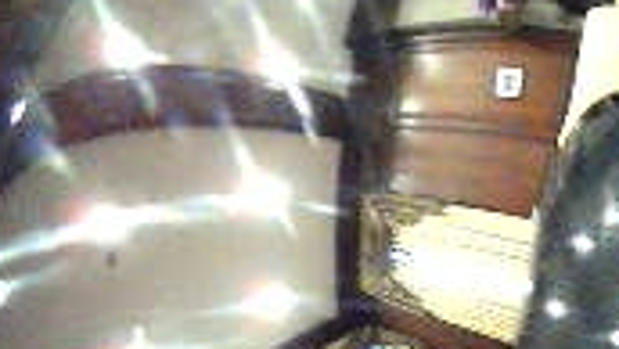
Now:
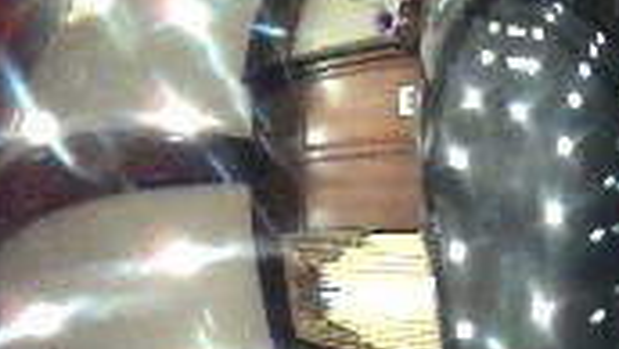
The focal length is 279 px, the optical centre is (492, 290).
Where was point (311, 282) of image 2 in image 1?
[384, 241]
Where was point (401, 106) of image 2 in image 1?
[498, 86]
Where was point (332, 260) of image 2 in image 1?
[409, 224]
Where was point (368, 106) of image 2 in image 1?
[465, 83]
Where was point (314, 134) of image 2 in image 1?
[408, 103]
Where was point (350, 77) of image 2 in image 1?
[449, 53]
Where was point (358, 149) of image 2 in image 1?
[450, 123]
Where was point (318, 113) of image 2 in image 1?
[414, 83]
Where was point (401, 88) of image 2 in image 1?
[499, 68]
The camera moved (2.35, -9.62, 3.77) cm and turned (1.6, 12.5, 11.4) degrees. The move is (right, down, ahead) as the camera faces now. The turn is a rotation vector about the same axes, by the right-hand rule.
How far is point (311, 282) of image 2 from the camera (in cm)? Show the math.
Same point in image 1: (384, 241)
Lens distortion: too large to triangulate
Estimated depth ≈ 346.5 cm
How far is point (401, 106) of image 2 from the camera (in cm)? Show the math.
Same point in image 1: (498, 86)
Lens distortion: too large to triangulate
Estimated depth ≈ 279.3 cm
